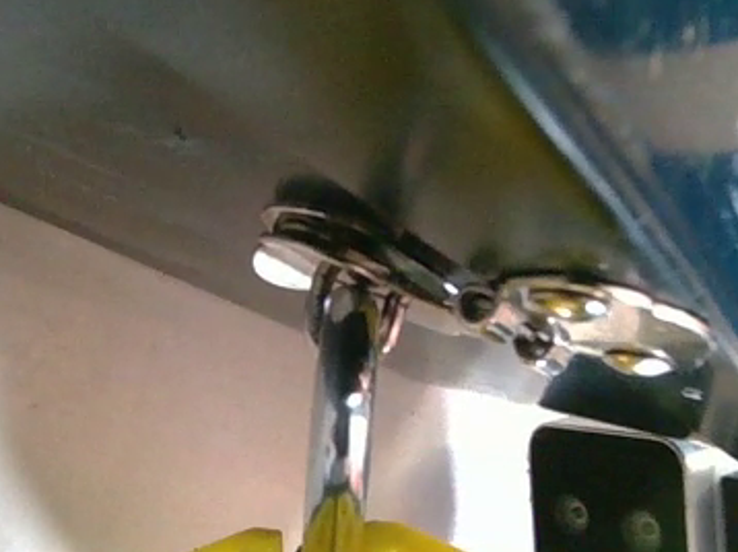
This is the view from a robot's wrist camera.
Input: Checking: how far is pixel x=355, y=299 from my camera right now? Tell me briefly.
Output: Pixel x=355, y=299 is at a depth of 7.6 centimetres.
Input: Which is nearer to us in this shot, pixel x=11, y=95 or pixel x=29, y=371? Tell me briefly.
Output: Looking at pixel x=11, y=95 and pixel x=29, y=371, the camera sits closer to pixel x=11, y=95.
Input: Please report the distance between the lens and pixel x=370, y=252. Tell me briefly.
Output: In camera coordinates, pixel x=370, y=252 has a depth of 7.5 centimetres.
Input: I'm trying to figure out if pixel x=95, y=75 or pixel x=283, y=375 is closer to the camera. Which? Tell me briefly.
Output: Of the two, pixel x=95, y=75 and pixel x=283, y=375, the one nearest the camera is pixel x=95, y=75.
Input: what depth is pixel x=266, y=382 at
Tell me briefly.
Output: The camera sees pixel x=266, y=382 at a depth of 14.7 centimetres.
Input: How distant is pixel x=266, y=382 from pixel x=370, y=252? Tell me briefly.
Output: The 3D distance between pixel x=370, y=252 and pixel x=266, y=382 comes to 7.7 centimetres.
